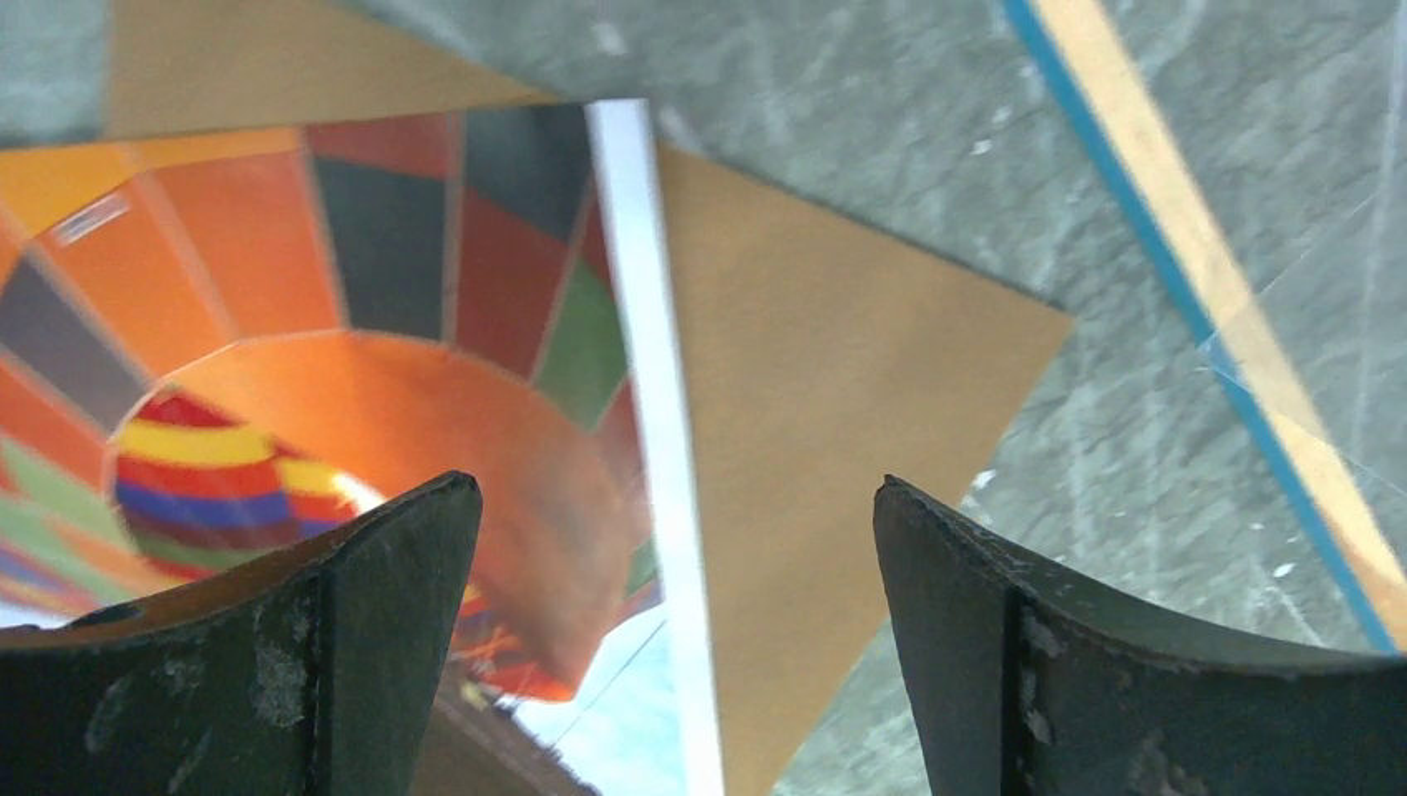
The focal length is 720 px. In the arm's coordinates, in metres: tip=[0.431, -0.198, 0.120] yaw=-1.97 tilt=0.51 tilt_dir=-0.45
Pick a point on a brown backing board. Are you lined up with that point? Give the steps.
Brown backing board: at (851, 344)
Where the gripper would land: (677, 342)
Gap right in the picture ≈ 0.060 m
Gap up in the picture ≈ -0.002 m
Picture right, in the arm's axes = (cos(yaw), sin(yaw)) = (cos(-1.97), sin(-1.97)) = (-0.389, -0.921)
Picture up, in the arm's axes = (-sin(yaw), cos(yaw)) = (0.921, -0.389)
Move = gap right × picture right + gap up × picture up = 0.060 × (-0.389, -0.921) + (-0.002) × (0.921, -0.389) = (-0.025, -0.054) m
Target = tip + move = (0.431, -0.198) + (-0.025, -0.054) = (0.406, -0.252) m
Length of the move = √((-0.025)² + (-0.054)²) = 0.060 m
Lined up (within 0.02 m)? 0.060 ≥ 0.02, so no
